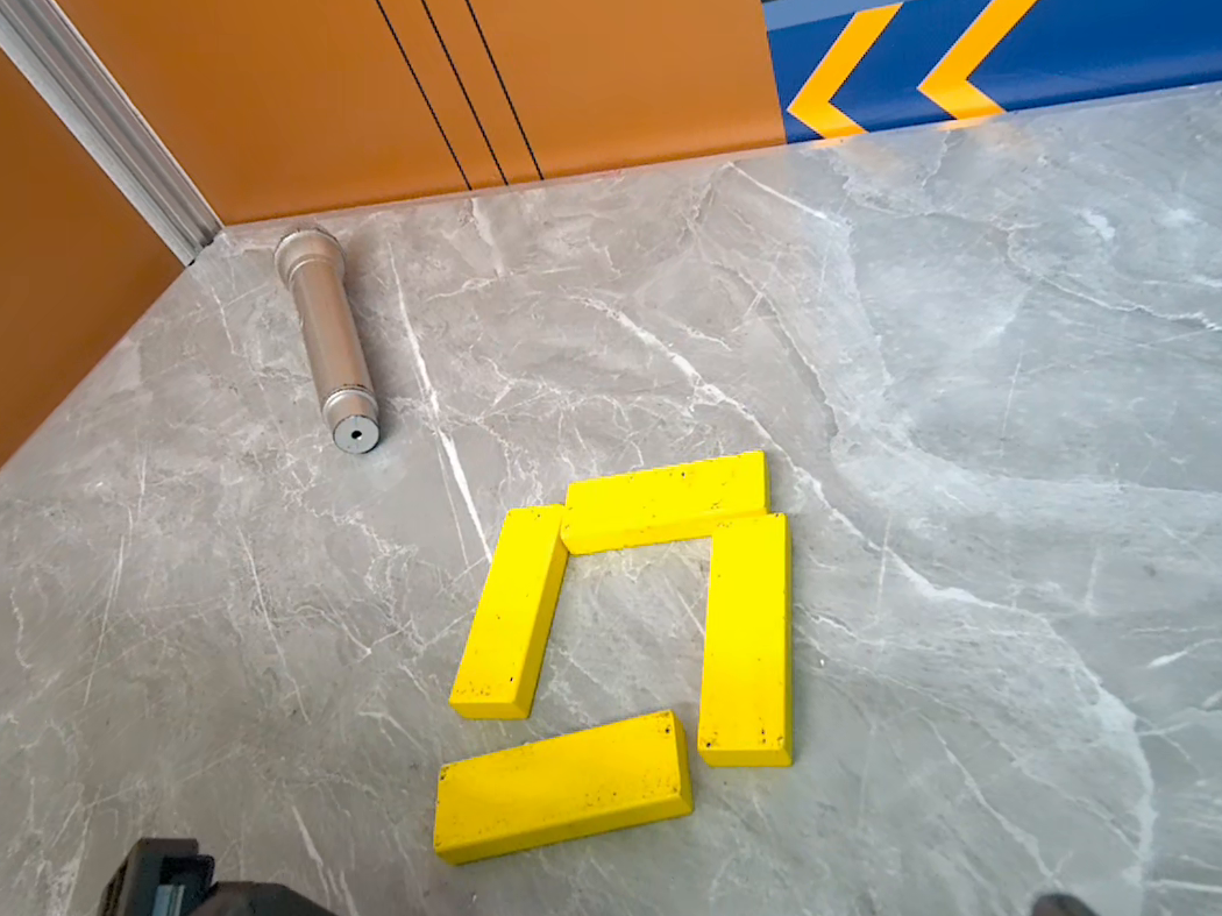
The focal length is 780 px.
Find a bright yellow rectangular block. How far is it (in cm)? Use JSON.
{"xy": [503, 657], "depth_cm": 31.2}
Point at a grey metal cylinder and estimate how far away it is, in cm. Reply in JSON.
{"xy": [308, 258], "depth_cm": 54.8}
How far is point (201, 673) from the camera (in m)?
0.385
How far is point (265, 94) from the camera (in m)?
0.661
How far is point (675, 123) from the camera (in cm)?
55.9
